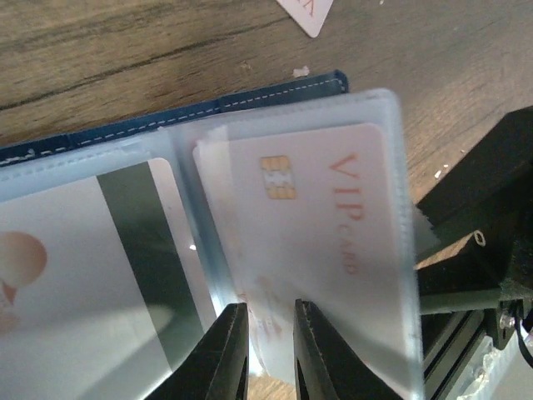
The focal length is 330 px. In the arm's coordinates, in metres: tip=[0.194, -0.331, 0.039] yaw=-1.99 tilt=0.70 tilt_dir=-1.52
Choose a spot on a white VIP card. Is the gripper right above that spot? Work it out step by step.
White VIP card: at (302, 202)
Where the gripper would land: (252, 309)
Offset right in the picture: about -0.002 m
Offset up in the picture: about 0.037 m
Picture right, in the arm's axes = (cos(yaw), sin(yaw)) = (cos(-1.99), sin(-1.99)) = (-0.407, -0.913)
Picture up, in the arm's axes = (-sin(yaw), cos(yaw)) = (0.913, -0.407)
Move = offset right * picture right + offset up * picture up = -0.002 * (-0.407, -0.913) + 0.037 * (0.913, -0.407) = (0.035, -0.013) m
New position = tip + move = (0.194, -0.331) + (0.035, -0.013) = (0.229, -0.344) m
Length of the move = sqrt(0.035^2 + (-0.013)^2) = 0.037 m
Lined up (within 0.02 m)? 0.037 >= 0.02, so no
